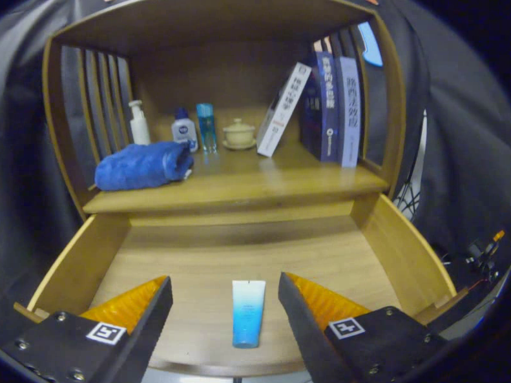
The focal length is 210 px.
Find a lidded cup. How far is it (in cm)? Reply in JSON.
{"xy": [238, 134], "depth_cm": 47.9}
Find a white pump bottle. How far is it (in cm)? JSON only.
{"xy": [139, 123], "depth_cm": 46.0}
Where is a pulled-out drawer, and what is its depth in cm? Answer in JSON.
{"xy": [81, 268], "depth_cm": 25.8}
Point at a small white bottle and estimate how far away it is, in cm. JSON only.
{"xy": [184, 130], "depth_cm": 50.3}
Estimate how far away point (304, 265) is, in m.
0.305
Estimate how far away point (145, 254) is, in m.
0.358
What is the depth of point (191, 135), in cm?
51.4
